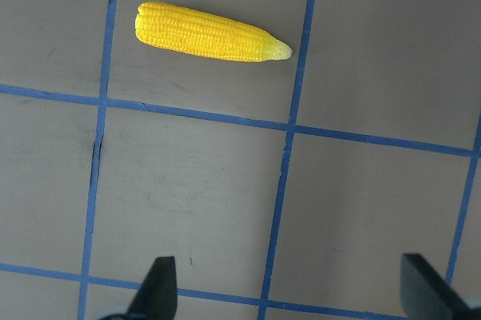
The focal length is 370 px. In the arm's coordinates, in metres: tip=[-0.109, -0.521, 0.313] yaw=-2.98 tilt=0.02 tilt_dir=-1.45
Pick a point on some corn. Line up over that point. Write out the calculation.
Corn: pixel (167, 26)
Where the gripper would land: (266, 154)
Offset right in the image: about -0.112 m
Offset up in the image: about 0.153 m
Image right, in the arm's axes = (cos(yaw), sin(yaw)) = (cos(-2.98), sin(-2.98)) = (-0.987, -0.161)
Image up, in the arm's axes = (-sin(yaw), cos(yaw)) = (0.161, -0.987)
Move = offset right * image right + offset up * image up = -0.112 * (-0.987, -0.161) + 0.153 * (0.161, -0.987) = (0.135, -0.133) m
Goal = tip + move = (-0.109, -0.521) + (0.135, -0.133) = (0.026, -0.654) m
Length of the move = sqrt(0.135^2 + (-0.133)^2) = 0.190 m
Lined up already (within 0.02 m)? 0.190 >= 0.02, so no
